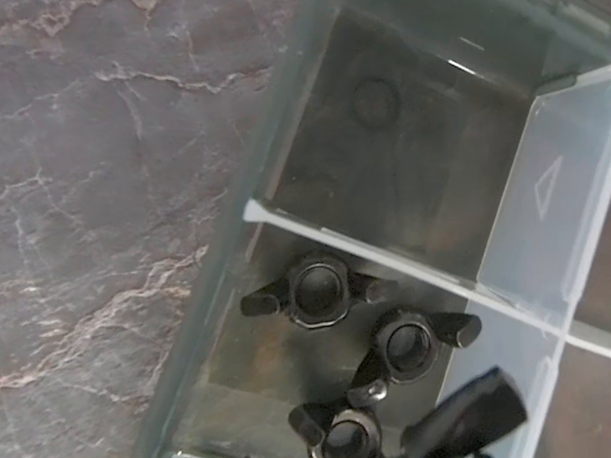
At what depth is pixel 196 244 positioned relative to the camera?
0.17m

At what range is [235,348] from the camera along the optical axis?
16.7cm

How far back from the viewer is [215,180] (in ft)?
0.54

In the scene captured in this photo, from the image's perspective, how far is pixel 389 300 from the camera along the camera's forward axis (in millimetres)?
167

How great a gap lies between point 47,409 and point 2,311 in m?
0.03

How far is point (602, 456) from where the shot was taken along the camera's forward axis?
17.8cm

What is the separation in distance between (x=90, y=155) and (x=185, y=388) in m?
0.06

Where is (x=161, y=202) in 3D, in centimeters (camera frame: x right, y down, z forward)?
(-3.7, -0.8, 16.5)

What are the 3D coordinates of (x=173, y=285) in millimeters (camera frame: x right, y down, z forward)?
(-34, 14, 167)

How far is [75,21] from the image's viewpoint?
0.525 ft

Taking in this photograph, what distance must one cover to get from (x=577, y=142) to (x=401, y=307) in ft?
0.22

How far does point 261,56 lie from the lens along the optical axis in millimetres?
164

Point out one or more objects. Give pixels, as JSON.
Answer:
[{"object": "organizer box", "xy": [316, 36]}, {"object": "dividers", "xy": [569, 174]}]

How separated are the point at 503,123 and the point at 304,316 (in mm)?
81

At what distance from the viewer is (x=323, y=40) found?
0.535 ft
